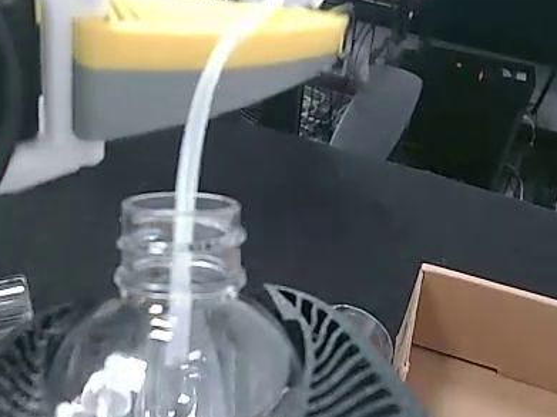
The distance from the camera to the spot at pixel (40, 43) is 114 mm.
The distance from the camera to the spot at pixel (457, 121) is 1855 mm.
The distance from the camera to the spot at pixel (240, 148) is 546 mm.
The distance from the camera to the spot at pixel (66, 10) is 111 mm.
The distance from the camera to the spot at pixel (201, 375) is 108 mm.
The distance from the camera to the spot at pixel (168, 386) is 105 mm.
